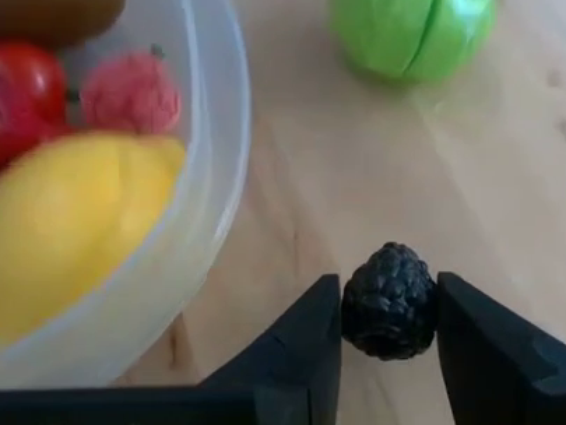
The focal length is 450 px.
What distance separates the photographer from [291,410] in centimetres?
5.4

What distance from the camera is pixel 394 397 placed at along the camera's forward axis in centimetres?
11.5

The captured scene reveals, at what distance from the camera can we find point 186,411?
0.037 m

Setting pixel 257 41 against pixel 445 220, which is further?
pixel 257 41

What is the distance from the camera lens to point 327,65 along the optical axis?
165 millimetres

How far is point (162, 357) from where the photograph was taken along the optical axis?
125 millimetres

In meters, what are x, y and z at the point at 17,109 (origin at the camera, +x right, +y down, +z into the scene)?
(-0.060, -0.024, 0.114)

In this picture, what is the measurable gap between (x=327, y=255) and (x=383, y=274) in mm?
36

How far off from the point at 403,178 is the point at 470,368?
78 mm

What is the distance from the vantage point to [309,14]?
0.176m

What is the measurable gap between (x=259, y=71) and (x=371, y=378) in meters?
0.110

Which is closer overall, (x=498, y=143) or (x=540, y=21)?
(x=498, y=143)

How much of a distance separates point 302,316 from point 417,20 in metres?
0.095

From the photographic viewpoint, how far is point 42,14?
134mm

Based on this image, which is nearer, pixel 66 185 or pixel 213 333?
pixel 66 185

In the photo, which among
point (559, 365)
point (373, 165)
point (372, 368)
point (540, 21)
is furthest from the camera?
point (540, 21)

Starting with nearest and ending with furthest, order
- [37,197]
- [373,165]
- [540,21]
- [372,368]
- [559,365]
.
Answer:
1. [559,365]
2. [37,197]
3. [372,368]
4. [373,165]
5. [540,21]

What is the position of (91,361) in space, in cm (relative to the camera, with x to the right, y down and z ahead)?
(-3.2, 2.6, 8.2)

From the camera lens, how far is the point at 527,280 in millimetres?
125

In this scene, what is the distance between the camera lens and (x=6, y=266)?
90mm

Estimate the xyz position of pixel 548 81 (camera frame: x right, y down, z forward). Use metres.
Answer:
(0.097, -0.048, 0.155)

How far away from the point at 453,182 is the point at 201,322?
8.7cm

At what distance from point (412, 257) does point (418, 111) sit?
0.231 ft
